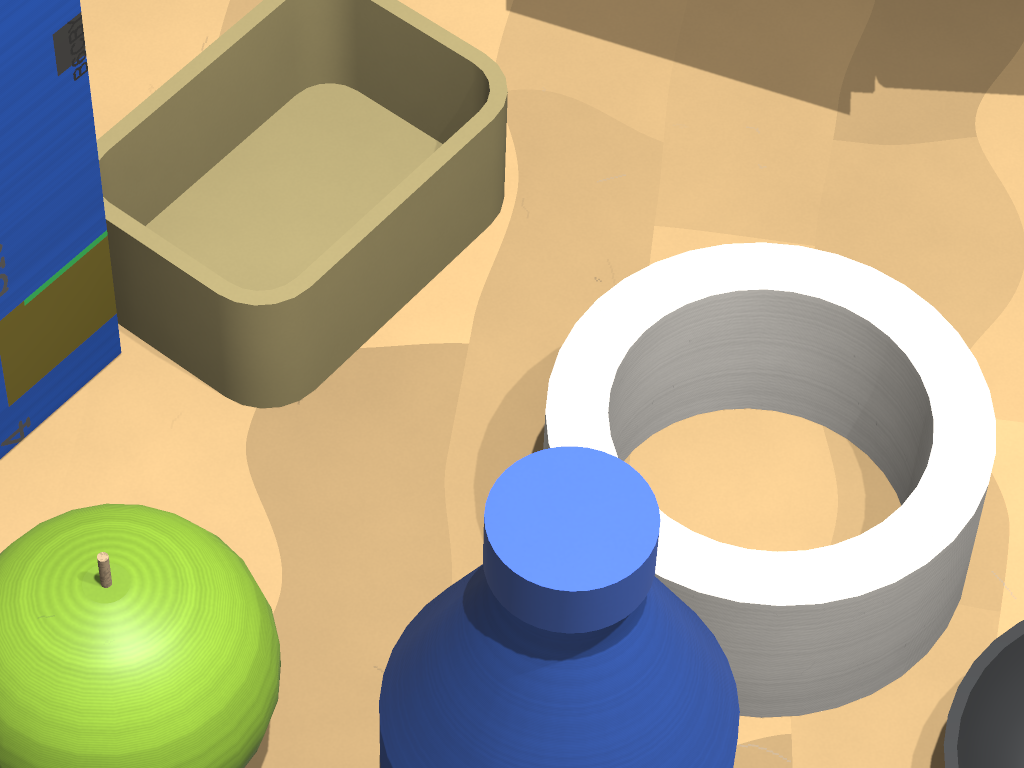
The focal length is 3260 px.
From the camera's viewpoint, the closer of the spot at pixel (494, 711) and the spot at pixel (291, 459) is the spot at pixel (494, 711).
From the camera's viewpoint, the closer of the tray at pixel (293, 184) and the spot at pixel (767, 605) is the spot at pixel (767, 605).
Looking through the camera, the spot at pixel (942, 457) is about 755 mm away.
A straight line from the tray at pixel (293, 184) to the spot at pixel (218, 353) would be 70 mm long.
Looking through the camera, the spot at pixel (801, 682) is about 757 mm away.
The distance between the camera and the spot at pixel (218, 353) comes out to 808 mm.
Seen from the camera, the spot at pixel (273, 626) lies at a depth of 731 mm.
